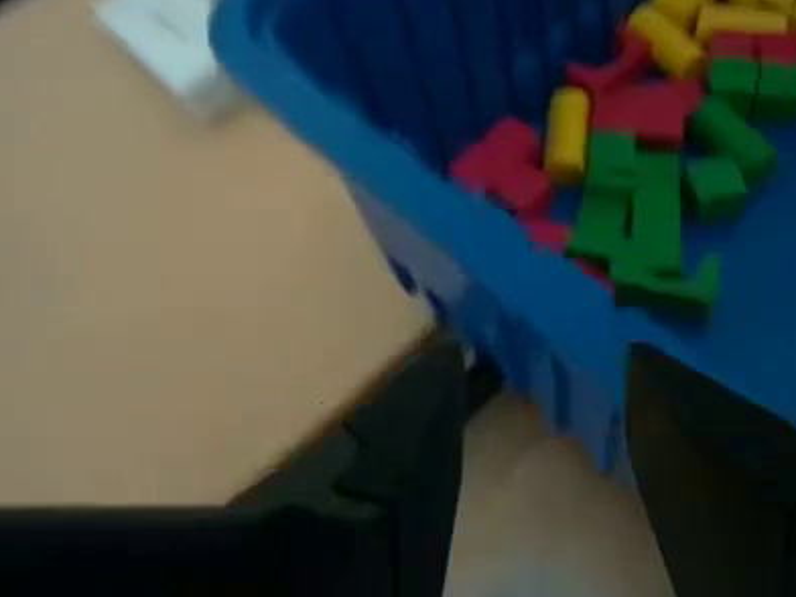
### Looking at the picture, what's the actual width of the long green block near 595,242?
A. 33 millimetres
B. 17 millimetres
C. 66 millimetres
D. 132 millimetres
A. 33 millimetres

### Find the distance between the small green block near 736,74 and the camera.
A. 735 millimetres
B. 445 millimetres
B. 445 millimetres

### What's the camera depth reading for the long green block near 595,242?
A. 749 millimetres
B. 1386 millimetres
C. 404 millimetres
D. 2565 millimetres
C. 404 millimetres

